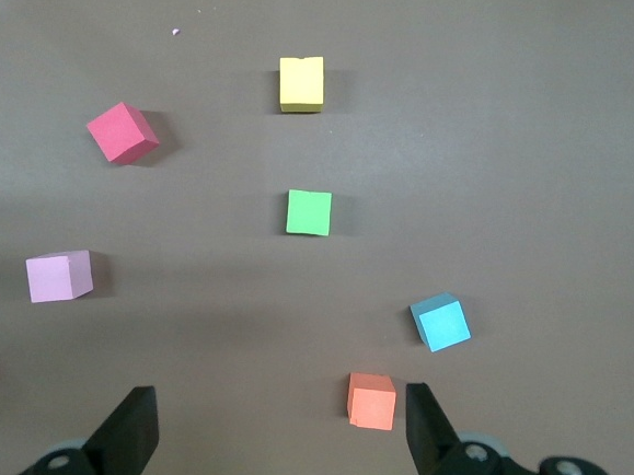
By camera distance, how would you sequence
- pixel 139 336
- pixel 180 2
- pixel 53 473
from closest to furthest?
pixel 53 473, pixel 180 2, pixel 139 336

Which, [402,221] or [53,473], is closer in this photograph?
[53,473]

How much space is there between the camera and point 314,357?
2.190ft

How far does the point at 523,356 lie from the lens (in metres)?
0.67

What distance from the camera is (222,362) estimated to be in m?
0.67

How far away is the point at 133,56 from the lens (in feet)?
2.02

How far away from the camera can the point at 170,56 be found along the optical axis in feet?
2.03

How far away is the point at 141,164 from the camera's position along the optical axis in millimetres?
634

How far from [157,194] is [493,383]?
0.60 metres

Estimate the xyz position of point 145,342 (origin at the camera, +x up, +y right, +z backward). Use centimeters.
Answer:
(-16.5, -27.0, -66.0)

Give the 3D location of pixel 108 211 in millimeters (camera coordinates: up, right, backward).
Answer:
(39, -318, -640)

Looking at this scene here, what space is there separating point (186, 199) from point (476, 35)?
0.49 m

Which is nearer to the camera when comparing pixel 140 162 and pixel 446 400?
pixel 140 162

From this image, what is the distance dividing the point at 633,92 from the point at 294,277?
57.9 centimetres

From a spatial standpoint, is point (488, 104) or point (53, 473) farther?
point (488, 104)

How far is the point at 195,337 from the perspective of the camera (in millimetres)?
661

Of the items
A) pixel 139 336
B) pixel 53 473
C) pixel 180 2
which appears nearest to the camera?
pixel 53 473

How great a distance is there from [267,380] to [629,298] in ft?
1.91

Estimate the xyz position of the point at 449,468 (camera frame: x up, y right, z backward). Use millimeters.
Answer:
(-55, 32, -101)

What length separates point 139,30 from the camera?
0.61 m

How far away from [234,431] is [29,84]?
2.035ft

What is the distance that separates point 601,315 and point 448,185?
32.2 centimetres

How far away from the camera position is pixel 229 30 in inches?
24.25
